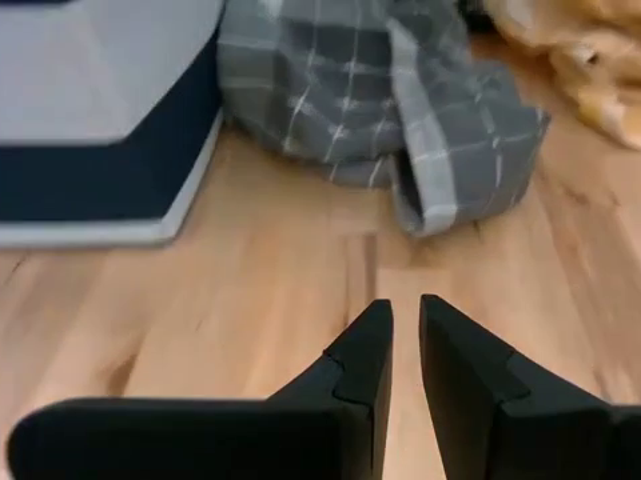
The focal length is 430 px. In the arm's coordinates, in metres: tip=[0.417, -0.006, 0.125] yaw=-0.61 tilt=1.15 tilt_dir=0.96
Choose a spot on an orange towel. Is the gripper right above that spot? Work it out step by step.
Orange towel: pixel (632, 54)
Going straight down, the gripper lands: below the picture
Gap right in the picture ≈ 0.225 m
Gap up in the picture ≈ 0.327 m
Picture right, in the arm's axes = (cos(yaw), sin(yaw)) = (cos(-0.61), sin(-0.61)) = (0.820, -0.573)
Picture up, in the arm's axes = (-sin(yaw), cos(yaw)) = (0.573, 0.820)
Move = gap right × picture right + gap up × picture up = 0.225 × (0.820, -0.573) + 0.327 × (0.573, 0.820) = (0.372, 0.139) m
Goal = tip + move = (0.417, -0.006) + (0.372, 0.139) = (0.789, 0.133) m
Length of the move = √(0.372² + 0.139²) = 0.397 m
Lined up (within 0.02 m)? 0.397 ≥ 0.02, so no
